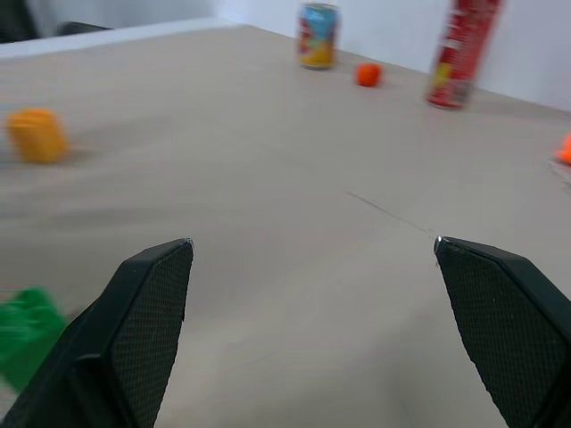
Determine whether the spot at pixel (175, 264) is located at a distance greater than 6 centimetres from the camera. yes
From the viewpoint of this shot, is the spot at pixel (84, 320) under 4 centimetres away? no
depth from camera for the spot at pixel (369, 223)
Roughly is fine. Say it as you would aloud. twenty-seven centimetres
